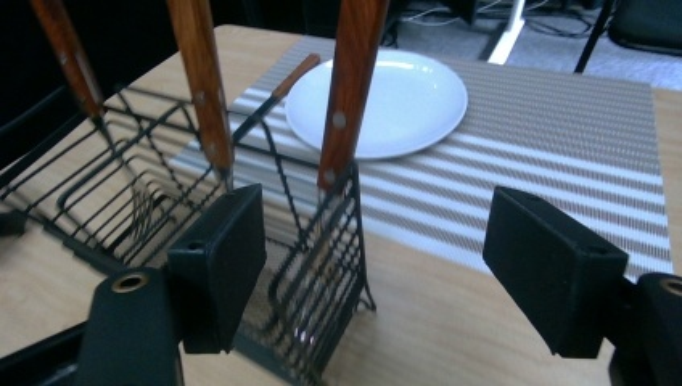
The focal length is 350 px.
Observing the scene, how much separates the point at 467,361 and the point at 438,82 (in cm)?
30.5

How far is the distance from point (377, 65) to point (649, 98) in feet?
0.988

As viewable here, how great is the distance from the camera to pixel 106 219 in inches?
13.53

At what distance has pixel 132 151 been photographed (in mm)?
407

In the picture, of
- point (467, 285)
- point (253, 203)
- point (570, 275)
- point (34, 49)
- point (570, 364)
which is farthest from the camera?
point (34, 49)

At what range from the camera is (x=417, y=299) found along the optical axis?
25.5 centimetres

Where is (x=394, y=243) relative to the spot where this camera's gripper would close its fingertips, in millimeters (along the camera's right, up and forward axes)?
(36, -35, 175)

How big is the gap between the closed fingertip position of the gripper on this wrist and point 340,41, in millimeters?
64

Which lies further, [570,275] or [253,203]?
[253,203]

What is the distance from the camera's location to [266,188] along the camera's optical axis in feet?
1.122

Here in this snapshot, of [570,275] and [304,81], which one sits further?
[304,81]

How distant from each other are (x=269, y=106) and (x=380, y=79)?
142 millimetres

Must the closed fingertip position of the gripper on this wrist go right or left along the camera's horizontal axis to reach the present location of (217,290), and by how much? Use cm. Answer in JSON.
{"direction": "left", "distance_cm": 3.4}

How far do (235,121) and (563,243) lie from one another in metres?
0.400

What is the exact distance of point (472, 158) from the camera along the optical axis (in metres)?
0.340

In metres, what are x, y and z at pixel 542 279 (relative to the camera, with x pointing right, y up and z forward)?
(0.045, -0.019, 0.078)

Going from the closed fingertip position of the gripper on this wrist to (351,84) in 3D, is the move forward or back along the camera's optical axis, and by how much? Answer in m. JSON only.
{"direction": "forward", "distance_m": 0.021}

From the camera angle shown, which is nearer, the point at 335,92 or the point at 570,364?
the point at 335,92

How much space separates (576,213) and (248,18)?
4.758 feet

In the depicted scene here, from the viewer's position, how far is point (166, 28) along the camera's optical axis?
134.6 centimetres

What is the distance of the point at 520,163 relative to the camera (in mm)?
330

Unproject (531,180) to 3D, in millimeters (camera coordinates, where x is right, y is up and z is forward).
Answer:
(173, 10, 314)

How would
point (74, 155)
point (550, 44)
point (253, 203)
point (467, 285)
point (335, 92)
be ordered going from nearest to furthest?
point (253, 203)
point (335, 92)
point (467, 285)
point (74, 155)
point (550, 44)

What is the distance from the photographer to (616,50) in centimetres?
149.8

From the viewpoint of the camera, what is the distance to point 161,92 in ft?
1.588

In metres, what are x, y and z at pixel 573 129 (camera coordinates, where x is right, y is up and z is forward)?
(0.236, 0.064, 0.352)

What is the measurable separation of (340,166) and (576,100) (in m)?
0.356
